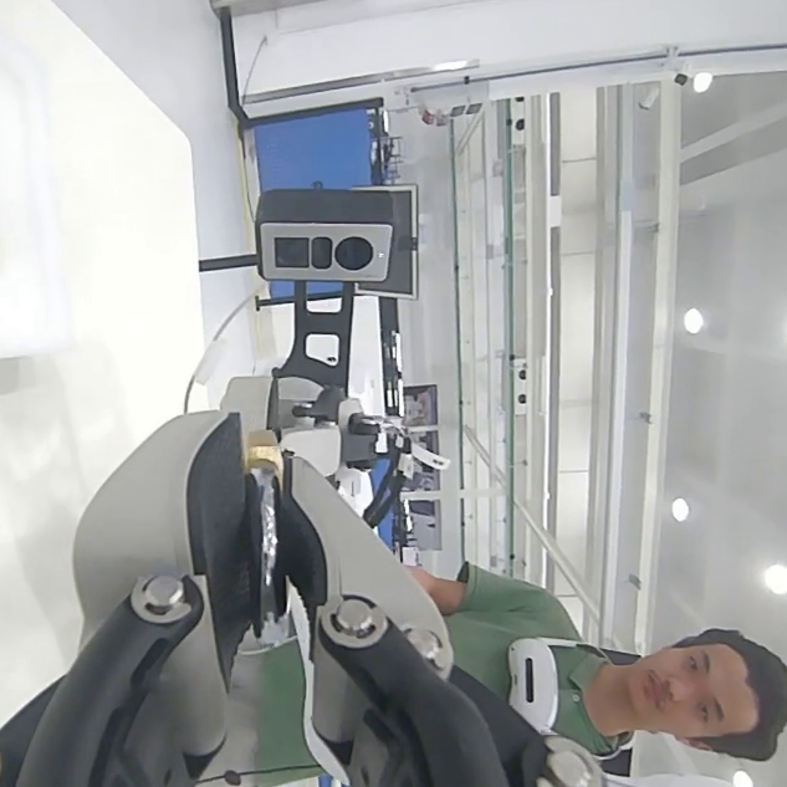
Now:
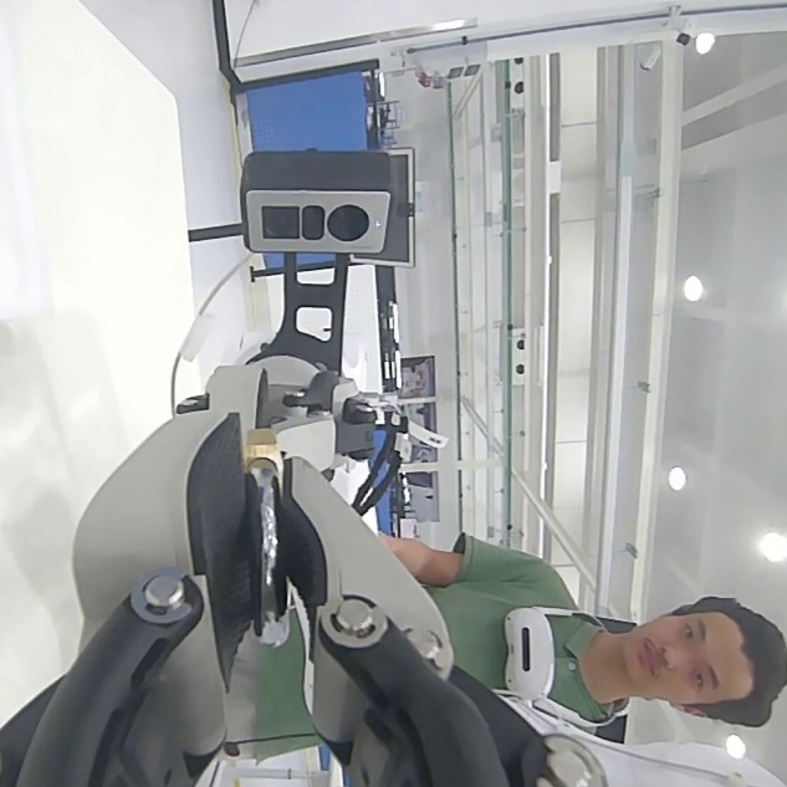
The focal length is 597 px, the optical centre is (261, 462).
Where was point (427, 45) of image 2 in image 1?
[429, 84]
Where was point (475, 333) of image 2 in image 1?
[477, 363]
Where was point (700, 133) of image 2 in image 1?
[699, 169]
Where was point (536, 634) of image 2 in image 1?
[540, 665]
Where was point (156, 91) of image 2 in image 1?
[170, 132]
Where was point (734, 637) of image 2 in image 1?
[738, 669]
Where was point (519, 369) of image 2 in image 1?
[520, 399]
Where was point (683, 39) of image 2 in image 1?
[680, 79]
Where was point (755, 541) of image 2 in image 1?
[759, 573]
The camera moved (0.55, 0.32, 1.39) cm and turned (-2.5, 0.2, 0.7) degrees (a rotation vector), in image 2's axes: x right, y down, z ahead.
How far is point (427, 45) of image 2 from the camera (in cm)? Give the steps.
Match in image 1: (429, 84)
Lens distortion: too large to triangulate
Depth ≈ 299.0 cm
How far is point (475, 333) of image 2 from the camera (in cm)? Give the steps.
Match in image 1: (477, 363)
Lens distortion: small
With the camera's turn undone = (477, 363) rotated by (2.5, -0.2, -0.7) degrees = (475, 334)
Disparity in y = 334 − 333 = 1 px, too small to triangulate
Depth ≈ 493.0 cm
